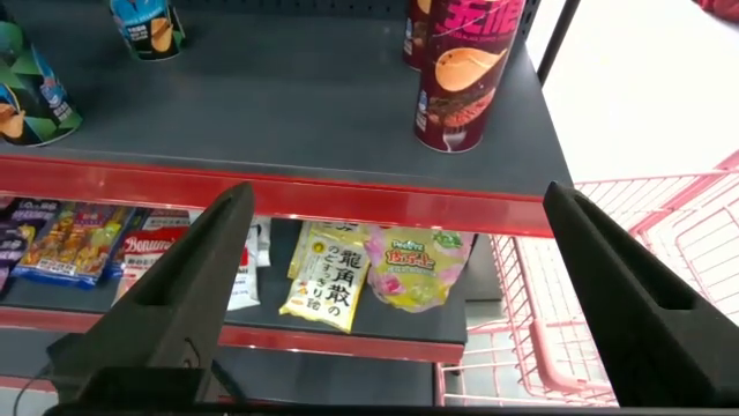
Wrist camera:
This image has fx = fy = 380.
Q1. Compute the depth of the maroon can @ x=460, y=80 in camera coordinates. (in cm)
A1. 28.9 centimetres

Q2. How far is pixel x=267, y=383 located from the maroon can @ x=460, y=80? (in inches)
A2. 37.5 inches

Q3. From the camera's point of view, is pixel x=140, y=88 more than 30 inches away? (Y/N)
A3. N

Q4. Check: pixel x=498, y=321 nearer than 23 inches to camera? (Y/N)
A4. N

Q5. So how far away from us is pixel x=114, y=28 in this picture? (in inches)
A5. 19.5 inches

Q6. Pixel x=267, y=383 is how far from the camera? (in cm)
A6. 99.6 centimetres

